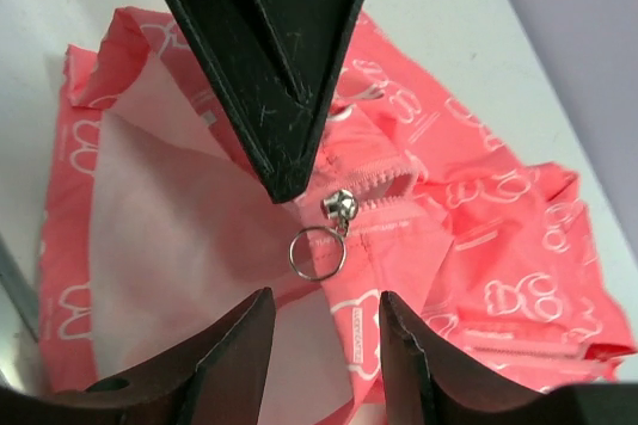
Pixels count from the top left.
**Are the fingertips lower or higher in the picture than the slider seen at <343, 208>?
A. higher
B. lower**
B

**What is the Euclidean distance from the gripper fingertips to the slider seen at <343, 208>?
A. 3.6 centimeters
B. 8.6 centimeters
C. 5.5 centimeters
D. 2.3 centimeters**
A

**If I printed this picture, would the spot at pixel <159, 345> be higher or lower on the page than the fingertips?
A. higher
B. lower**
B

